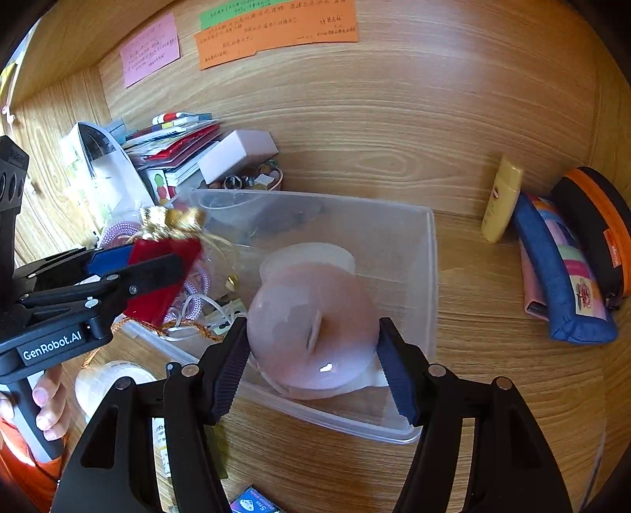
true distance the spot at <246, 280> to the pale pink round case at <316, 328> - 16.3 centimeters
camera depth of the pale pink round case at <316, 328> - 9.1 centimeters
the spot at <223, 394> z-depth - 7.1 centimeters
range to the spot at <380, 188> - 29.4 centimeters
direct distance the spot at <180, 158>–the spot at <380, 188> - 24.7 centimeters
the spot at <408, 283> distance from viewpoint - 21.4 centimeters
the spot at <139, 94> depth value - 26.0 centimeters
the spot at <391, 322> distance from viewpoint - 10.4 centimeters
